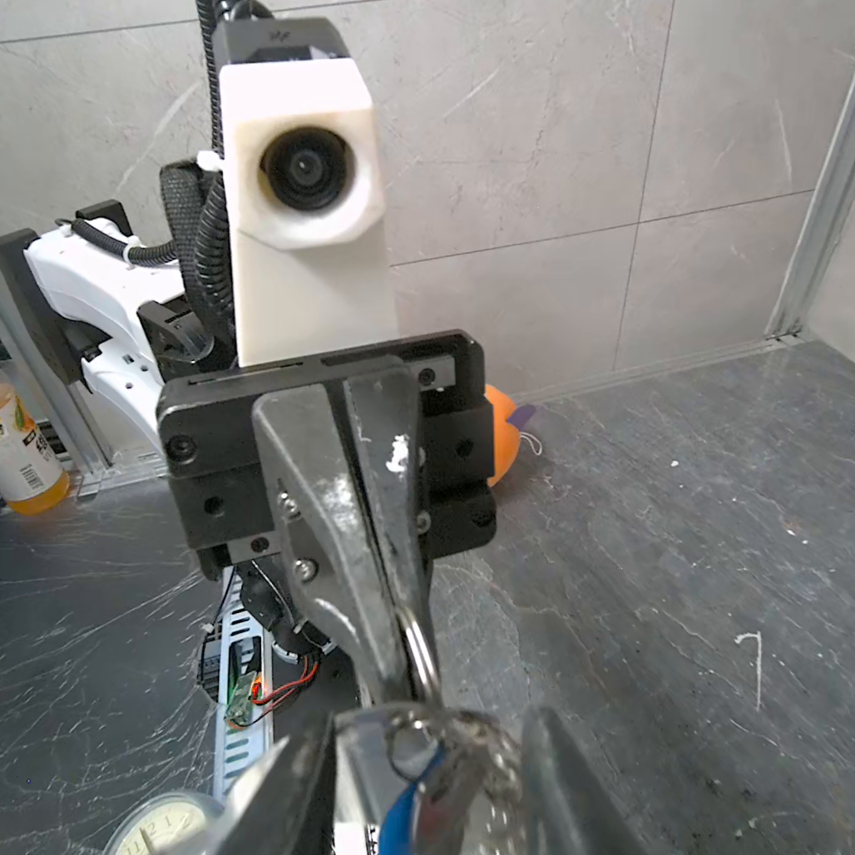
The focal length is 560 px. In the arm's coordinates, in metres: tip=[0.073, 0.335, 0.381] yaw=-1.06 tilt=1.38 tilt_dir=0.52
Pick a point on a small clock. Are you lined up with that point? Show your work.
Small clock: pixel (174, 814)
Spot straight below the gripper: (425, 750)
Gap right in the picture ≈ -0.183 m
Gap up in the picture ≈ 0.101 m (as if seen from straight overhead; perspective puts the point's pixel below the landing spot)
Picture right, in the arm's axes = (cos(yaw), sin(yaw)) = (cos(-1.06), sin(-1.06)) = (0.489, -0.872)
Picture up, in the arm's axes = (-sin(yaw), cos(yaw)) = (0.872, 0.489)
Move = gap right · picture right + gap up · picture up = -0.183 · (0.489, -0.872) + 0.101 · (0.872, 0.489) = (-0.001, 0.209) m
New position = tip + move = (0.073, 0.335) + (-0.001, 0.209) = (0.072, 0.544) m
Length of the move = √((-0.001)² + 0.209²) = 0.209 m
Lined up (within 0.02 m)? 0.209 ≥ 0.02, so no
